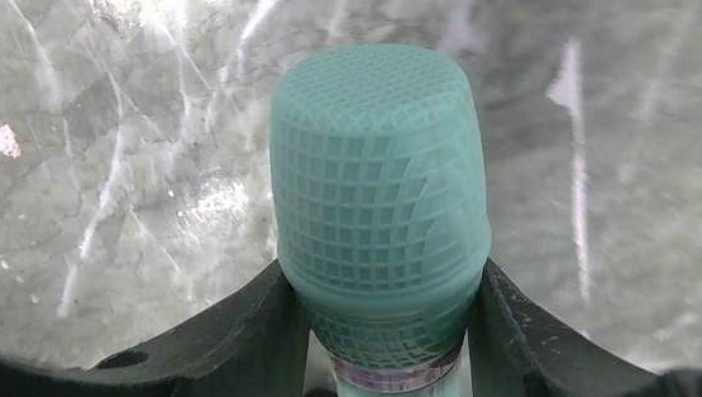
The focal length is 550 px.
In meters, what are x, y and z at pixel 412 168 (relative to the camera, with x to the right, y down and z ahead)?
(0.010, -0.005, 0.090)

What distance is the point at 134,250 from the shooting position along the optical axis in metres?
0.20

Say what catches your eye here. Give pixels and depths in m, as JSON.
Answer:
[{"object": "teal microphone", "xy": [378, 207], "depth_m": 0.093}]

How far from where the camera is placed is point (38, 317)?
0.711 ft

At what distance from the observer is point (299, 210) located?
0.10 meters

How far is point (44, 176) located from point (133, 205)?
0.03m

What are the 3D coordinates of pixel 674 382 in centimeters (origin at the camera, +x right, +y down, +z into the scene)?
(2.3, 1.3, 3.7)

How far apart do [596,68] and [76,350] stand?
0.22 metres

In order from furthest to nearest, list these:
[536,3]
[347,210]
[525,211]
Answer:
1. [525,211]
2. [536,3]
3. [347,210]

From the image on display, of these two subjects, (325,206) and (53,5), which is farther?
(53,5)

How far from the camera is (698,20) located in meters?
0.15

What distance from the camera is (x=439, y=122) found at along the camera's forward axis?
90 millimetres

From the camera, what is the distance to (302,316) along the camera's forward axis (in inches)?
4.82

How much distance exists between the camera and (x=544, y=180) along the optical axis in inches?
7.08

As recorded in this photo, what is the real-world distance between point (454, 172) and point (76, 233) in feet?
0.50

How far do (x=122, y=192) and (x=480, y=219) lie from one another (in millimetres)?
132

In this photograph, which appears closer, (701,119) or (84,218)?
(701,119)

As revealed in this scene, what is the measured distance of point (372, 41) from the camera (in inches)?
6.39
